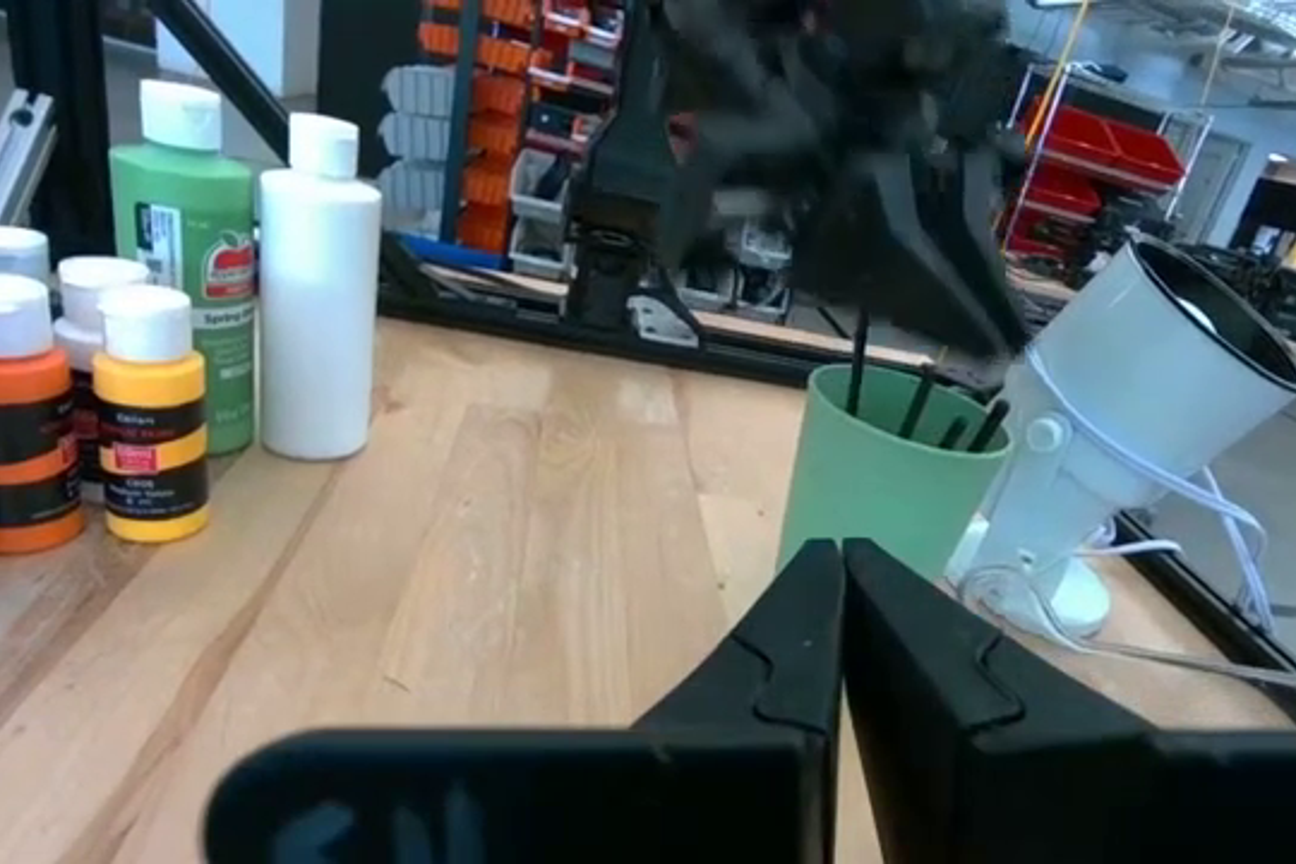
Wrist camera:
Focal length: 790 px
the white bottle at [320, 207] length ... 163 millimetres
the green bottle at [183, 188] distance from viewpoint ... 319 millimetres
